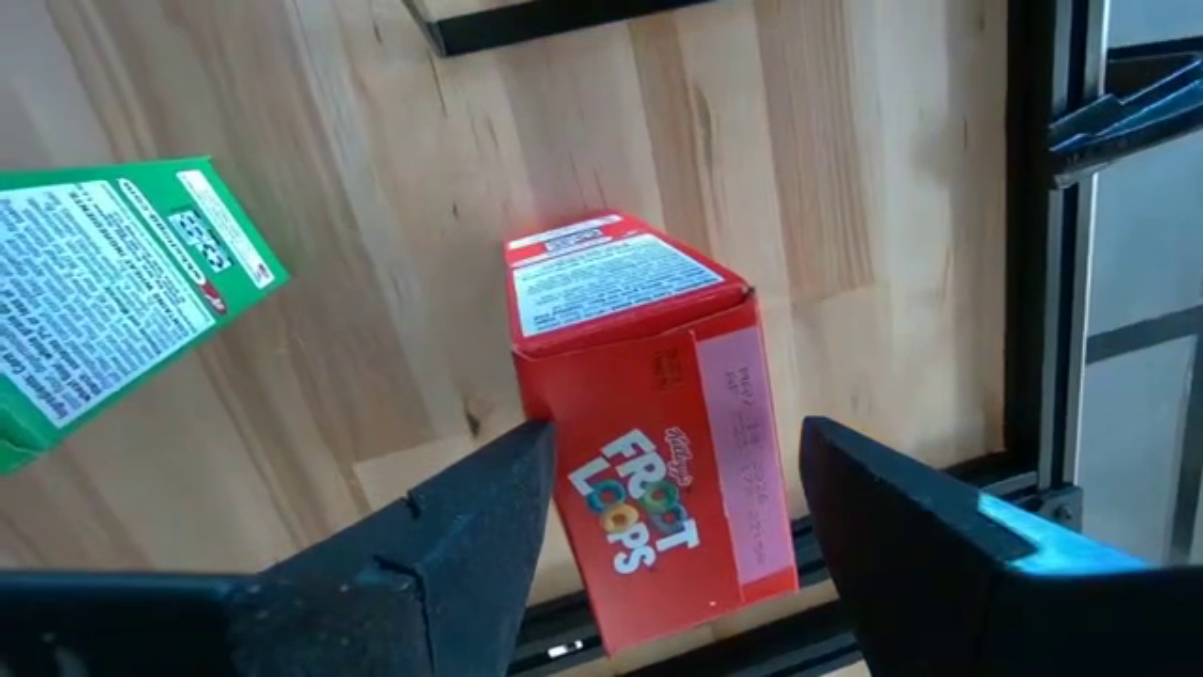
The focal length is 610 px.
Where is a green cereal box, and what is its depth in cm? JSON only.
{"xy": [140, 262], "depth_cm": 13.3}
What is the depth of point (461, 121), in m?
0.19
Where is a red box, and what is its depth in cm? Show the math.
Position in the image: (636, 337)
Opposite edges: (557, 447), (767, 385)
Size in the image = sqrt((767 - 557)^2 + (447 - 385)^2) = 219 px
Real size: about 3.8 cm
Distance = focal length * real size / size in the image = 610 * 3.8 / 219 = 10.6 cm
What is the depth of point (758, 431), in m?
0.11
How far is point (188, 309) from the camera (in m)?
0.14
